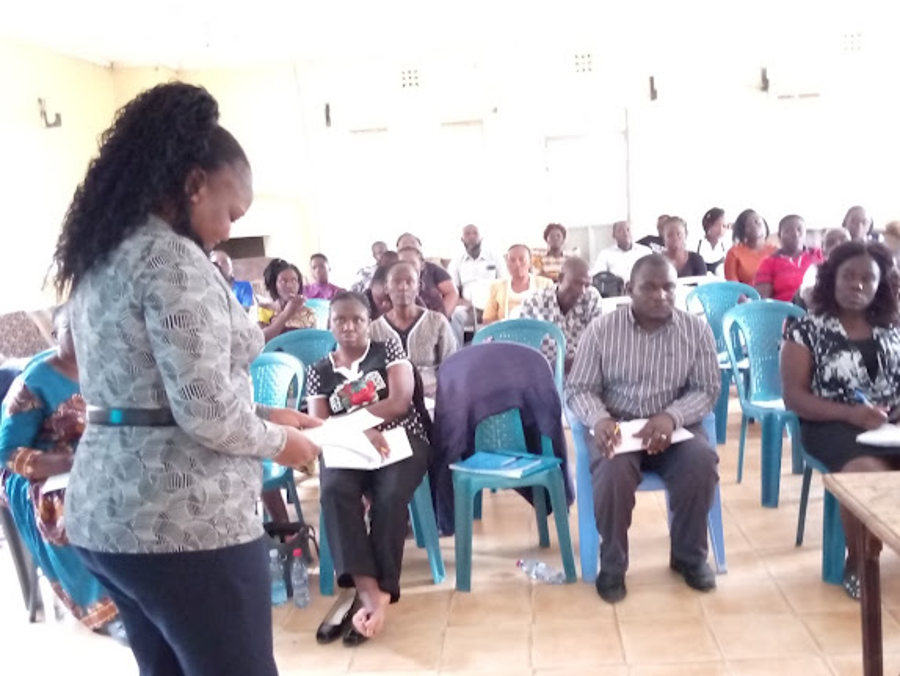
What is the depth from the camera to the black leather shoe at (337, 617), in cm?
280.1
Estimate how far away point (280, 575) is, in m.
3.068
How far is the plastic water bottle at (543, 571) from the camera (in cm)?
311.1
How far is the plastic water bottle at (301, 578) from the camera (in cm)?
307.4
